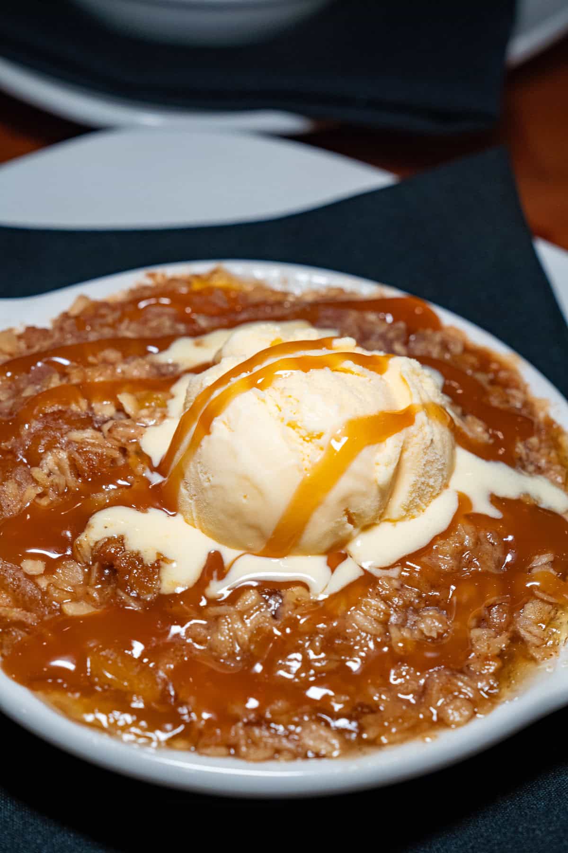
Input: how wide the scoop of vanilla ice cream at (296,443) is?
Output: 6.0 cm
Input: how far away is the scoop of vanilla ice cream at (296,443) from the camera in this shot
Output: 30.8 cm
